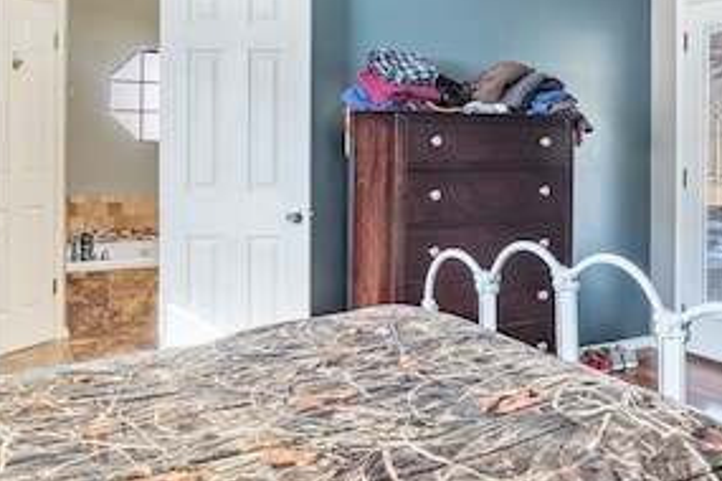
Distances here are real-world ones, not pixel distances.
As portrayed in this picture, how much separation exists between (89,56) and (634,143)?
4101mm

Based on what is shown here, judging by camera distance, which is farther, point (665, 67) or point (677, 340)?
point (665, 67)

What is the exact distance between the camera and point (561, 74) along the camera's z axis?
438 cm

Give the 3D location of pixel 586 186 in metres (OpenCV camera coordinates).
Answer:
(1.32, -0.31, 4.52)

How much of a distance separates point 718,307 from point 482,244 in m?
1.86

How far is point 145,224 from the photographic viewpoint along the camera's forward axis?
650 centimetres

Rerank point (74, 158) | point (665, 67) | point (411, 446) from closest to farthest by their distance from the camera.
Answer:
point (411, 446) → point (665, 67) → point (74, 158)

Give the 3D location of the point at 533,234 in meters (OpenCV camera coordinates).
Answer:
(0.80, -0.03, 3.64)

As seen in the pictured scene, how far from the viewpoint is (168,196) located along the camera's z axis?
3.61 meters

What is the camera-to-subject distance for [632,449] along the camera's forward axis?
1.26 metres

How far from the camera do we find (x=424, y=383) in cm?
166

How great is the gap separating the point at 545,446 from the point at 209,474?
51cm

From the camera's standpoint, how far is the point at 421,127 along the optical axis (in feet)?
11.1

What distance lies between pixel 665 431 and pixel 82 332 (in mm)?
4841

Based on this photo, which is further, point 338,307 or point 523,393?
point 338,307

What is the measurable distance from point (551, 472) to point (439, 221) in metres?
2.31

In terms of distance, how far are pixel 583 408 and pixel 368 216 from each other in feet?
7.46

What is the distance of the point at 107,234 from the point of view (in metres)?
6.35

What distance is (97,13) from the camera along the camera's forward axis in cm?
634

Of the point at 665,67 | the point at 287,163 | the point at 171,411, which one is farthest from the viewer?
the point at 665,67

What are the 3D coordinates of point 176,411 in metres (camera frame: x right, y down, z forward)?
(-0.32, 0.30, 1.60)

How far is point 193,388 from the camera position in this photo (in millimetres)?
1739

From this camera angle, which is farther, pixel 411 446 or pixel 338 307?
pixel 338 307
